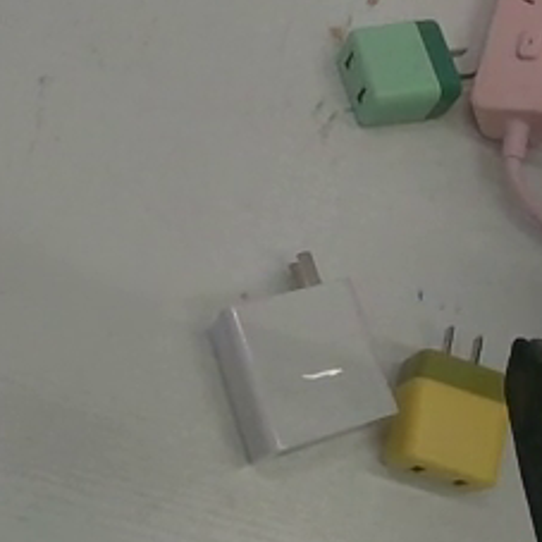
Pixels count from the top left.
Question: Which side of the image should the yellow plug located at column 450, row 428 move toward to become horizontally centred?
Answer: Left.

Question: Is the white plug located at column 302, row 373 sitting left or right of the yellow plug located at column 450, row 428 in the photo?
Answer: Left.

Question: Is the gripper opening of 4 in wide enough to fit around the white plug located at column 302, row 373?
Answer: Yes.

